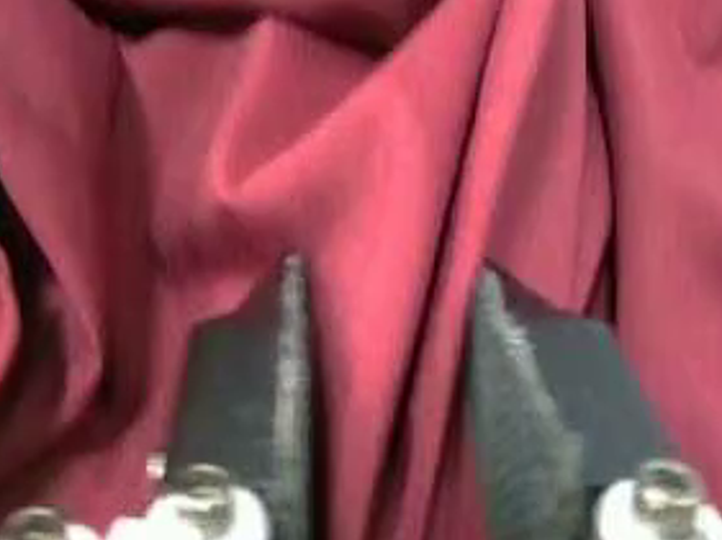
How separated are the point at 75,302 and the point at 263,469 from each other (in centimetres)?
5.7

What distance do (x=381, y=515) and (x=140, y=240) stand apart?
0.06 m

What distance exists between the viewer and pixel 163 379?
13.8 cm

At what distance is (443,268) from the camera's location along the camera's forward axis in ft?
0.41

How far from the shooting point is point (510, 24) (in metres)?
0.13

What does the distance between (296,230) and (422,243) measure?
0.02 meters

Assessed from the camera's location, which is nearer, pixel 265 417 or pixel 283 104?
pixel 265 417

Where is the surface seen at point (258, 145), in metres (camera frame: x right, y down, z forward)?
(-0.018, -0.016, 0.141)

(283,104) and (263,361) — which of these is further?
(283,104)

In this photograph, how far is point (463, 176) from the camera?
129mm

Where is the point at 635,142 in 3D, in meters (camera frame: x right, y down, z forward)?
(0.053, -0.018, 0.168)

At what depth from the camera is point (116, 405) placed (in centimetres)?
13.7

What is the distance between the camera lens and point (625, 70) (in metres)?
0.17

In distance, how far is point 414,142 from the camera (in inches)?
5.00

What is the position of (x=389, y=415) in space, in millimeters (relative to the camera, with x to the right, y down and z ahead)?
(4, 15, 116)

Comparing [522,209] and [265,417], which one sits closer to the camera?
[265,417]

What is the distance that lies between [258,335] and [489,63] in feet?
0.17

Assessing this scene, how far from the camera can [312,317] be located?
0.12 meters

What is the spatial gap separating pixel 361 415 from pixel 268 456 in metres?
0.03

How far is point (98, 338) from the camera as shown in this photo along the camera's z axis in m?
0.13

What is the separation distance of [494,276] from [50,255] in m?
0.07
